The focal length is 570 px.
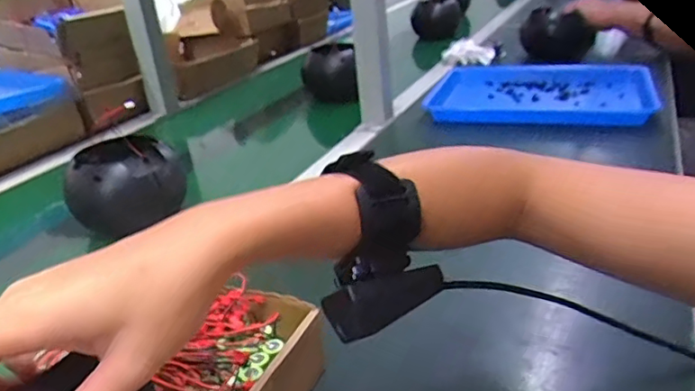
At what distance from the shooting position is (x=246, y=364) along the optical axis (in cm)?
36.1

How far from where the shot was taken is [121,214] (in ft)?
2.051

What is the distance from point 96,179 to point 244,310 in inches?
11.70

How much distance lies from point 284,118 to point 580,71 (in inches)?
24.94

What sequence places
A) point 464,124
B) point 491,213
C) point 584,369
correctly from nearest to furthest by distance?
point 491,213
point 584,369
point 464,124

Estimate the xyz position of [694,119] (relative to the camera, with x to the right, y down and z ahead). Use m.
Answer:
(0.678, -0.149, 1.123)

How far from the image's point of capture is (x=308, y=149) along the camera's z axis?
140.7cm

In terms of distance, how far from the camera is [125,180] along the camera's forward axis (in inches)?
23.92

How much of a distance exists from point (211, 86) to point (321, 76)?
1.458 ft

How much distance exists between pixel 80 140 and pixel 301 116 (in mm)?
479

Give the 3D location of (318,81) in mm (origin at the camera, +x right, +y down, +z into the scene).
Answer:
(-55, -216, 1088)

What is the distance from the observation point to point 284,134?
4.536ft

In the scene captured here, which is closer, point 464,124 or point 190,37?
point 464,124

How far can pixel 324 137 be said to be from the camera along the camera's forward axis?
1.157 meters

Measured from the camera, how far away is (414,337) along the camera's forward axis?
42.1 cm

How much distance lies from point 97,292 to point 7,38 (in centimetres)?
92.1

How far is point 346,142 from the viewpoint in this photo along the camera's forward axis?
0.917 meters

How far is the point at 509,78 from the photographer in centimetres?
103.6

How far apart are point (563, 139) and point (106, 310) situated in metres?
0.742

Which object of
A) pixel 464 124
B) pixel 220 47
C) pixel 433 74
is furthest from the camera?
pixel 220 47

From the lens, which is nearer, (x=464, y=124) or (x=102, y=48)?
(x=464, y=124)

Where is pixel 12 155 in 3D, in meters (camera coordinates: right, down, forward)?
(-0.510, -0.061, 0.873)

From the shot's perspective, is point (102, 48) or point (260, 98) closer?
point (102, 48)
